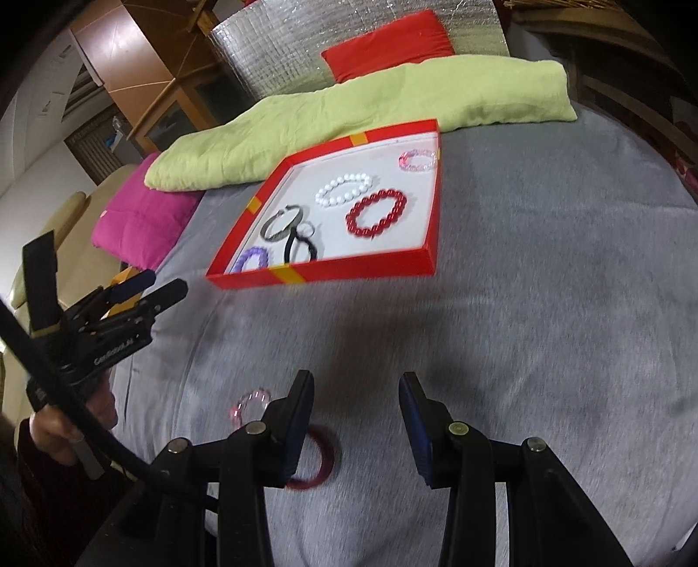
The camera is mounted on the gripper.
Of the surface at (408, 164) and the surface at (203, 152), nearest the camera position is the surface at (408, 164).
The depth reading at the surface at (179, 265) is 42 cm.
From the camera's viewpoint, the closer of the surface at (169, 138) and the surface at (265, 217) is the surface at (265, 217).
